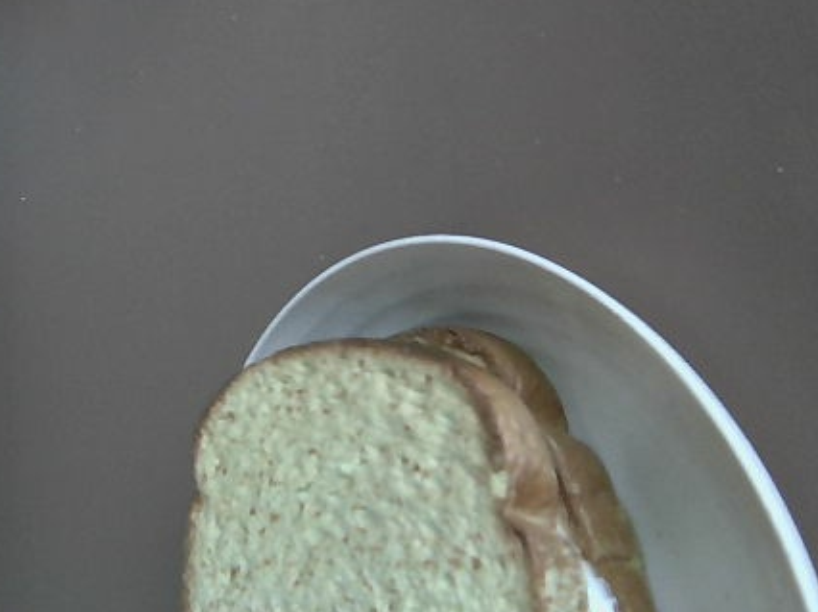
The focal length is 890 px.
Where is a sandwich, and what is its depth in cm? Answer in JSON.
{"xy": [411, 543], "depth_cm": 18.9}
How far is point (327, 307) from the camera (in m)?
0.26
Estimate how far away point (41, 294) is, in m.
0.48
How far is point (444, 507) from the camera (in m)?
0.19
